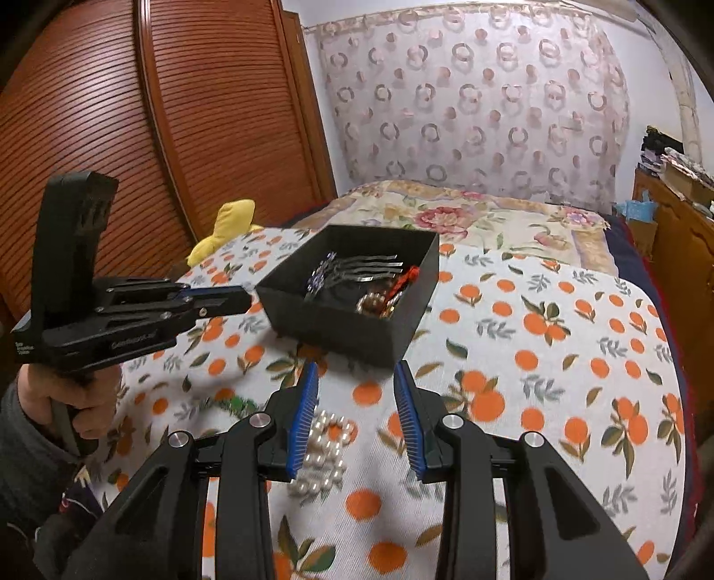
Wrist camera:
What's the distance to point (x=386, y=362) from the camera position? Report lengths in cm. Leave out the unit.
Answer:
20.2
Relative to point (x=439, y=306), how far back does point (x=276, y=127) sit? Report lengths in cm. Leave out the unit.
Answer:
76.1
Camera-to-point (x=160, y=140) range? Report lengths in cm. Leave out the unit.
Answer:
59.8
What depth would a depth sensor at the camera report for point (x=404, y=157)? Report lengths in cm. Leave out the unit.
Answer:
192.7
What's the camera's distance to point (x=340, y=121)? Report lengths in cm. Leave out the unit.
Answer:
194.7
